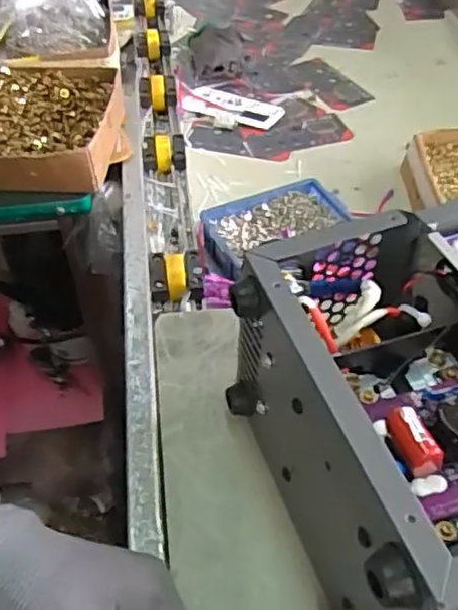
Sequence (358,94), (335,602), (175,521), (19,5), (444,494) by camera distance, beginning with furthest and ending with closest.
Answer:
1. (358,94)
2. (19,5)
3. (175,521)
4. (335,602)
5. (444,494)

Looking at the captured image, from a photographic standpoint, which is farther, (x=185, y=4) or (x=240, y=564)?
(x=185, y=4)

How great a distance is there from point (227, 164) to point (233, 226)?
0.189m

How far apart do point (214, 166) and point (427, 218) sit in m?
0.460

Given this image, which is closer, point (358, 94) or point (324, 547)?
point (324, 547)

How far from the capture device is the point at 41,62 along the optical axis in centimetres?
71.0

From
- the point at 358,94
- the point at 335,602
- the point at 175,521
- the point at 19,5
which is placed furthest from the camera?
the point at 358,94

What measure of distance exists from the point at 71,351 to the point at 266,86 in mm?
504

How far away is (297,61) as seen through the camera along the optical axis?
101.0 cm

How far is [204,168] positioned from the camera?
815 millimetres

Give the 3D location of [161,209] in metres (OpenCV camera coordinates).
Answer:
(-0.077, -0.108, 0.696)

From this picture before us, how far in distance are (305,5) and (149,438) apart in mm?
980

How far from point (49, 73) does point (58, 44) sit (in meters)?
0.078

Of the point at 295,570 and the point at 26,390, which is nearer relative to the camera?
the point at 295,570

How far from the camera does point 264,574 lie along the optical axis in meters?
0.404

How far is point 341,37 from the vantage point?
1056 millimetres

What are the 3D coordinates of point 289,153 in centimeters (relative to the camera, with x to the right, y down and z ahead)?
(8.0, -20.3, 83.0)

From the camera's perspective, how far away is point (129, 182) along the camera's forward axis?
668 millimetres

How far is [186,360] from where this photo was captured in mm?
505

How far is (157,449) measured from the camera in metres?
0.446

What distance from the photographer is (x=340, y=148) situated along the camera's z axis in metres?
0.843

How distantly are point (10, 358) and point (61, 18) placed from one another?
50.7 centimetres

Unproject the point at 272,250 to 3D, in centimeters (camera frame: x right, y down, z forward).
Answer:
(2.6, -3.3, 37.7)
